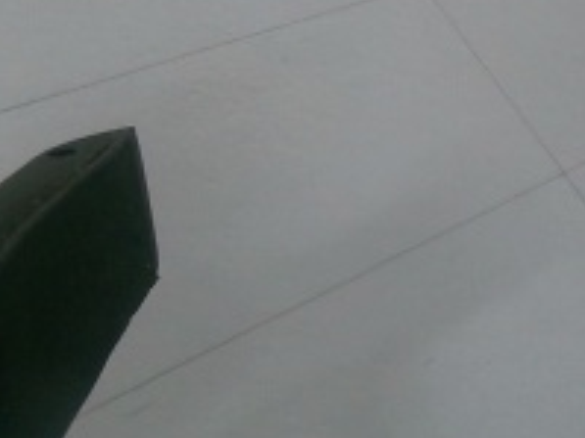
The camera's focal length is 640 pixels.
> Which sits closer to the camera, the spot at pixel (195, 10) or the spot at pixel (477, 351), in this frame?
The spot at pixel (477, 351).
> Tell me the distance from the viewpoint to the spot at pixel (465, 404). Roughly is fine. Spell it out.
Seventeen centimetres.
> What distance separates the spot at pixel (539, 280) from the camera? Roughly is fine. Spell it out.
Nineteen centimetres.
